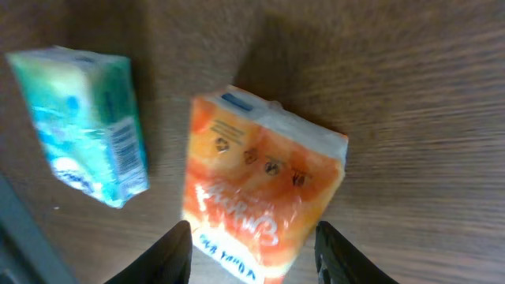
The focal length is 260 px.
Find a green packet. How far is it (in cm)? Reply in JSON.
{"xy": [74, 81], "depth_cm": 10.7}
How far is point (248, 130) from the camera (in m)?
0.079
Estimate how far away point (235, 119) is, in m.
0.081
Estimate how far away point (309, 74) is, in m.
0.088
